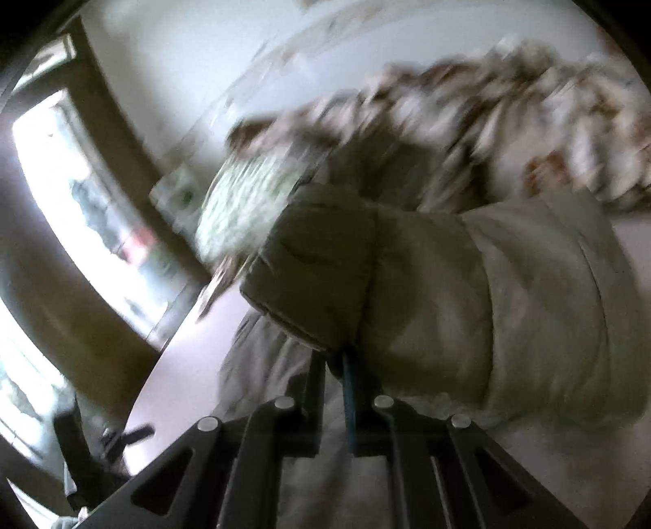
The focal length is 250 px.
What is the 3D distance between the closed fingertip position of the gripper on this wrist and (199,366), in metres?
0.454

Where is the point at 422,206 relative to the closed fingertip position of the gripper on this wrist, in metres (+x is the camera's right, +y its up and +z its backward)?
(0.142, 0.159, -0.227)

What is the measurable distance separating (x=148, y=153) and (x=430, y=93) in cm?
127.6

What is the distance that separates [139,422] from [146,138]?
1.350 meters

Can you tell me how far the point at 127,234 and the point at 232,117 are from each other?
0.687 metres

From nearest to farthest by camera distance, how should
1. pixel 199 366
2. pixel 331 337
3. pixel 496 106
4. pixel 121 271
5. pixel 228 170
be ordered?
pixel 331 337, pixel 496 106, pixel 199 366, pixel 228 170, pixel 121 271

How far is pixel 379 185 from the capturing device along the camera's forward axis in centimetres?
37.4

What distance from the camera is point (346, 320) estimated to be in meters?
0.108

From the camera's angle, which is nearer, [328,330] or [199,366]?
[328,330]

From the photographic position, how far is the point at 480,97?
0.971 ft

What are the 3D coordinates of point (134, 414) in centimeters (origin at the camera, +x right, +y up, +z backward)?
(-50.4, -33.2, -43.8)

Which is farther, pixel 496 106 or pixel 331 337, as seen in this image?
pixel 496 106

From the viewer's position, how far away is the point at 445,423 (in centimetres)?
6.1

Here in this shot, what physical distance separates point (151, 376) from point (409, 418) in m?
0.739

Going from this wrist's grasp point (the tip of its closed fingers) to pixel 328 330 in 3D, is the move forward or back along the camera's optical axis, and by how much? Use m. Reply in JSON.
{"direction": "back", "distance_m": 0.024}

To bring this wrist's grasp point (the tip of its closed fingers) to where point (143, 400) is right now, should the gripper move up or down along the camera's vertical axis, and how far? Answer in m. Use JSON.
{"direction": "down", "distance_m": 0.263}

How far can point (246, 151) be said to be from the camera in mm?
536

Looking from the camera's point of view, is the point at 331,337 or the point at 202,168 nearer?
the point at 331,337

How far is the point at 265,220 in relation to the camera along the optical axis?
51.2 centimetres

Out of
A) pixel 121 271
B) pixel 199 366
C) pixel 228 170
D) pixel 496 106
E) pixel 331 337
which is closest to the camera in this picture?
pixel 331 337

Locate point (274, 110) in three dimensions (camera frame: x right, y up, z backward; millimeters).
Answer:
(-181, 579, -673)

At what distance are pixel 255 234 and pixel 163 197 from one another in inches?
25.84

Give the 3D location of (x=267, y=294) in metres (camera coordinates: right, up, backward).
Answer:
(-0.026, -0.004, -0.106)

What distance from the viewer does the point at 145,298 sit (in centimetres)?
90.7

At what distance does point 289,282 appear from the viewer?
110 mm

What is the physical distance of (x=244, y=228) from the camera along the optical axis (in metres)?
0.556

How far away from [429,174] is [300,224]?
30.4cm
